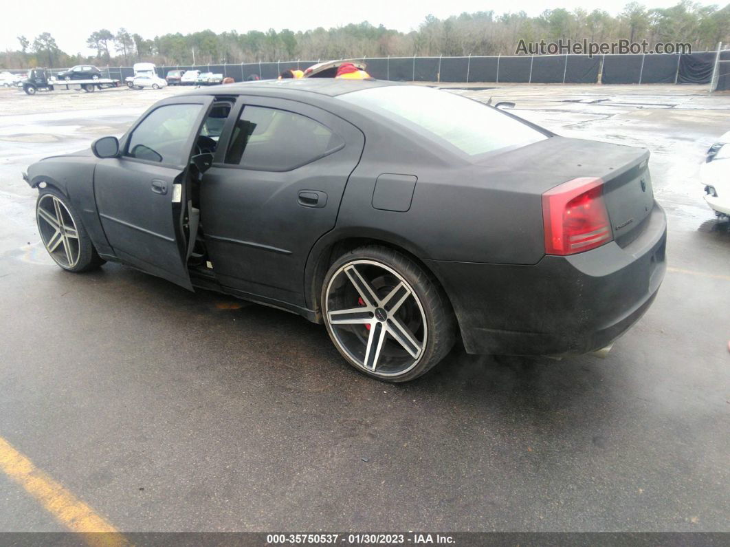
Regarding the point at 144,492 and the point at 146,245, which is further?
the point at 146,245

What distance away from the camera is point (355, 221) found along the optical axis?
2797 millimetres

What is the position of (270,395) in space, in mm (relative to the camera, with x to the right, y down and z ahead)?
(-523, 677, 2986)

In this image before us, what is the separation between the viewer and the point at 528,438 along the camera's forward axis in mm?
2592

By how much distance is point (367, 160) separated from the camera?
2.88 m

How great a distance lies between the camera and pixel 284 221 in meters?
3.12

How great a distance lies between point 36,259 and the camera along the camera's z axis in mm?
5230

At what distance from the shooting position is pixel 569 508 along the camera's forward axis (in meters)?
2.17

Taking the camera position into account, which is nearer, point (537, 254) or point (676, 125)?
point (537, 254)

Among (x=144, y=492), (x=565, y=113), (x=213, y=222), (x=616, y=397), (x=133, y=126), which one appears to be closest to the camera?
(x=144, y=492)

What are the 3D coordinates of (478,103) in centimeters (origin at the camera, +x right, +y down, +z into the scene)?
(82, -122, 388)

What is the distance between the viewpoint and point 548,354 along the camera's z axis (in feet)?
8.49

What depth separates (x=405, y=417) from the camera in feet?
9.11

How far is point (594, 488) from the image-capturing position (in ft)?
7.46

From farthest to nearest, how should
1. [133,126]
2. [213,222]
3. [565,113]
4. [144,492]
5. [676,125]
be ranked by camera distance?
[565,113] → [676,125] → [133,126] → [213,222] → [144,492]

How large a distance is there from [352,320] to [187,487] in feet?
4.03

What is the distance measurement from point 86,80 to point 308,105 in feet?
177

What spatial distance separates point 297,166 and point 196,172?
90cm

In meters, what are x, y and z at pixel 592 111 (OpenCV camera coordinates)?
(7.58, -5.37, 17.95)

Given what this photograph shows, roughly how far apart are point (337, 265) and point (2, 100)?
41433mm

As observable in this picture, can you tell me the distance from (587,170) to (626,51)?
54.2 metres

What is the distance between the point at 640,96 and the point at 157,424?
2765 centimetres
